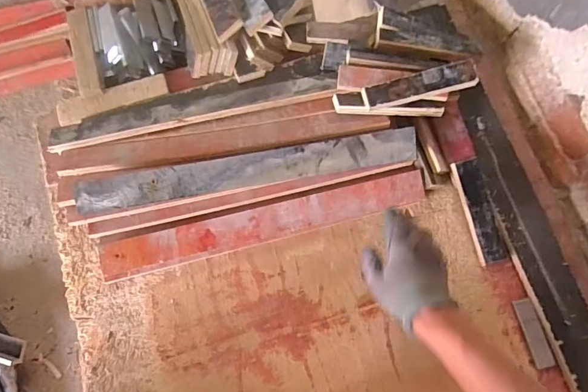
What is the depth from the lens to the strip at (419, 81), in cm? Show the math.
Edge pixels: (364, 103), (476, 70)
Actual span across the view ≈ 17.2 cm
Apparent span = sqrt((476 - 364)^2 + (103 - 70)^2) = 117 px
Focal length ≈ 400 px
Distance from the camera = focal length * actual span / apparent span = 400 * 17.2 / 117 = 58.8 cm
